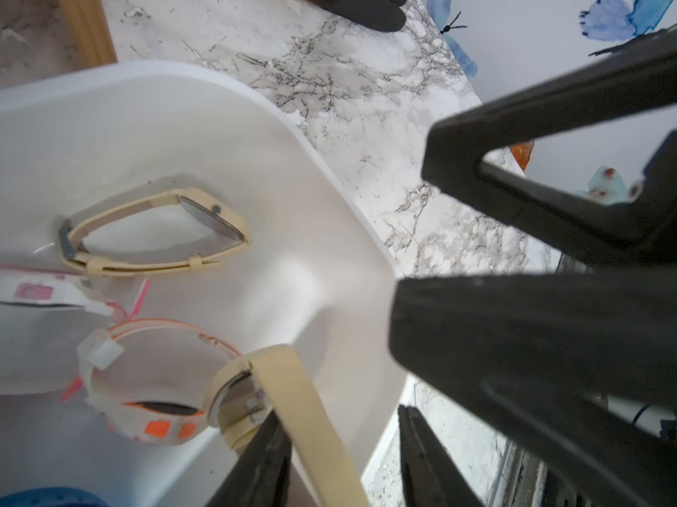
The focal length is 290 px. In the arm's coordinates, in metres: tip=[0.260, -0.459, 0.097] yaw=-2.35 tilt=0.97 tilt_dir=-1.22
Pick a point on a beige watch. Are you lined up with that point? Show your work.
Beige watch: pixel (205, 208)
Where the gripper would land if lowered straight down: (272, 403)
Error right in the image ~ -0.051 m
Error up in the image ~ 0.080 m
Image right, in the arm's axes = (cos(yaw), sin(yaw)) = (cos(-2.35), sin(-2.35)) = (-0.703, -0.711)
Image up, in the arm's axes = (-sin(yaw), cos(yaw)) = (0.711, -0.703)
Move = error right * image right + error up * image up = -0.051 * (-0.703, -0.711) + 0.080 * (0.711, -0.703) = (0.093, -0.020) m
Goal = tip + move = (0.260, -0.459) + (0.093, -0.020) = (0.353, -0.479) m
Length of the move = sqrt(0.093**2 + (-0.020)**2) = 0.095 m
Lined up (within 0.02 m)? 0.095 >= 0.02, so no
